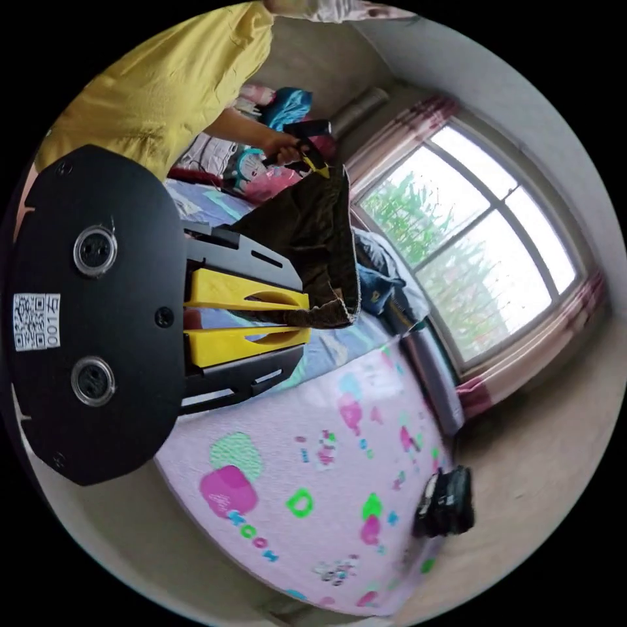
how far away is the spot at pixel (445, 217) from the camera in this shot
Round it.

Roughly 133 cm from the viewpoint.

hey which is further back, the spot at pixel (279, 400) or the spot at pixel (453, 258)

The spot at pixel (453, 258) is further away.

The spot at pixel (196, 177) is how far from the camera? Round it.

The camera is 65 cm from the spot at pixel (196, 177).

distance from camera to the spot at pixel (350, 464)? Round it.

Roughly 49 cm from the viewpoint.

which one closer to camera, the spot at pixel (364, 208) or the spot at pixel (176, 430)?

The nearer one is the spot at pixel (176, 430).

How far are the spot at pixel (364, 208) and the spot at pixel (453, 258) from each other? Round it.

Just about 112 cm.

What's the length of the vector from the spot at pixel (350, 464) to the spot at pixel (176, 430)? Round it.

Estimated: 53 cm.

